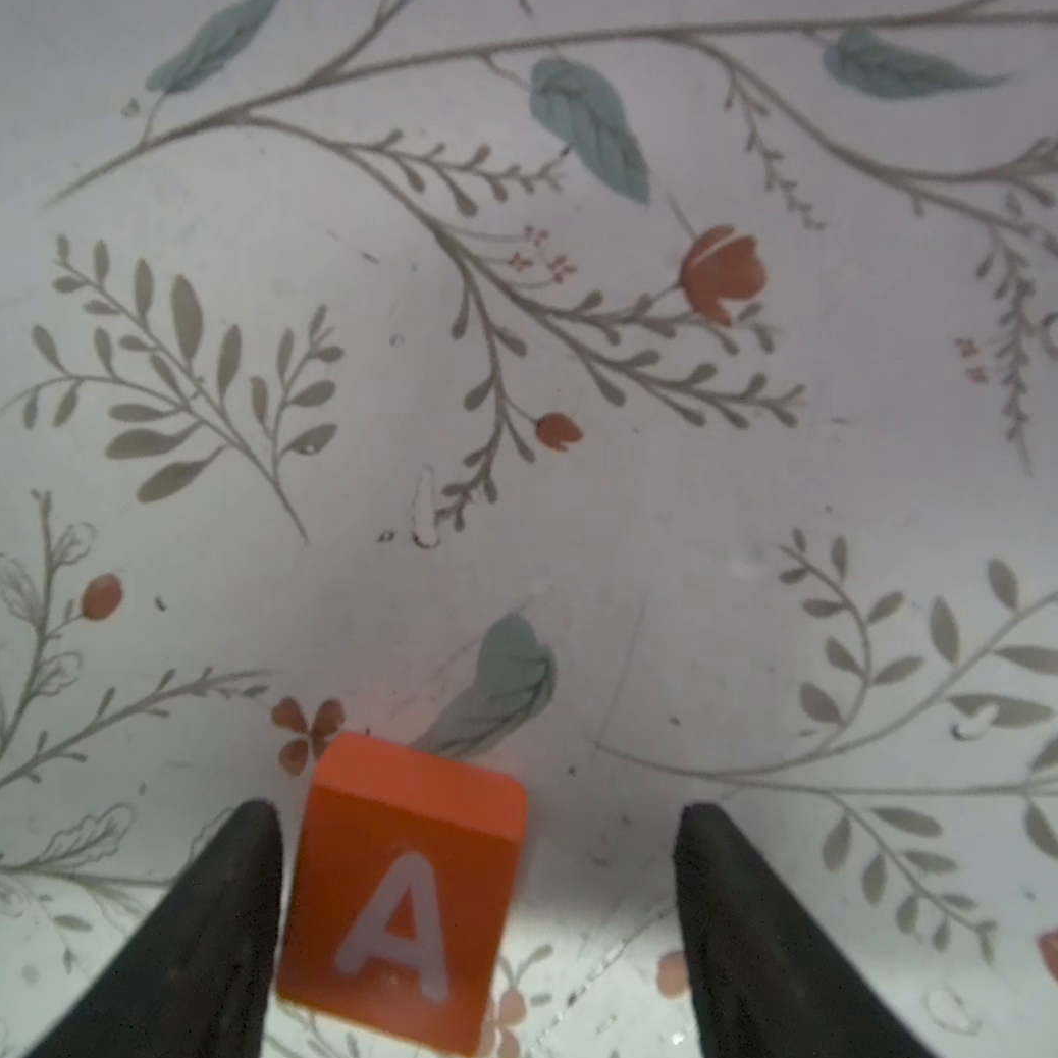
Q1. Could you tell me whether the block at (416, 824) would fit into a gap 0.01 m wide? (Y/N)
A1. N

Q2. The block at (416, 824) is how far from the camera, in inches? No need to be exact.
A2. 4 in

